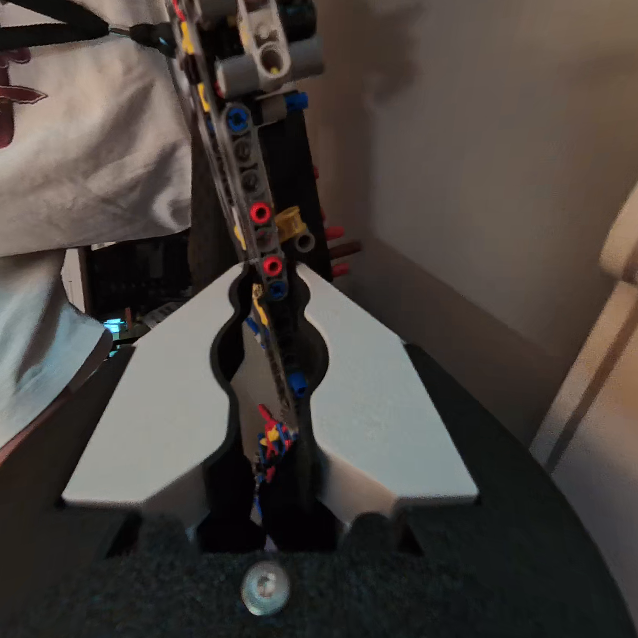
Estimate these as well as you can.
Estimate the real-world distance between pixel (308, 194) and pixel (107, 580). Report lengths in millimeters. About 112 millimeters
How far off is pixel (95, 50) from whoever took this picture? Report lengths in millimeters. About 303 millimeters
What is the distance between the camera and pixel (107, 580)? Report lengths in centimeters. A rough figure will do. About 5 centimeters
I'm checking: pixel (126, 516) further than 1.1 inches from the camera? Yes
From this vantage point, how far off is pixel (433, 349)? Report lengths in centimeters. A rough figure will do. About 14 centimeters
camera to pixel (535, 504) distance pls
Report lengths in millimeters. About 68 millimeters
